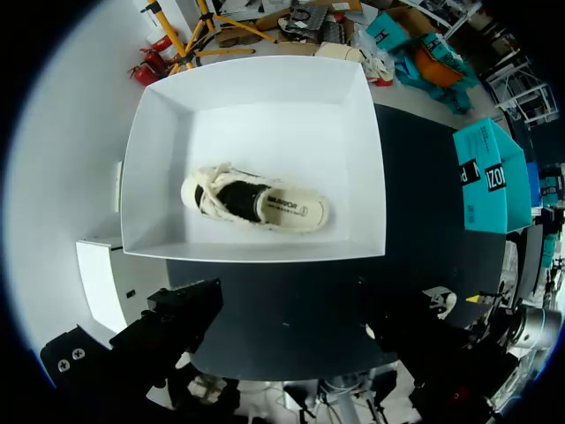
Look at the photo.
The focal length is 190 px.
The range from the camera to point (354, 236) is twelve inches.
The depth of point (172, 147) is thirteen inches.
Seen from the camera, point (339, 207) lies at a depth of fourteen inches.
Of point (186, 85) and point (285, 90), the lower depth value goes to point (186, 85).
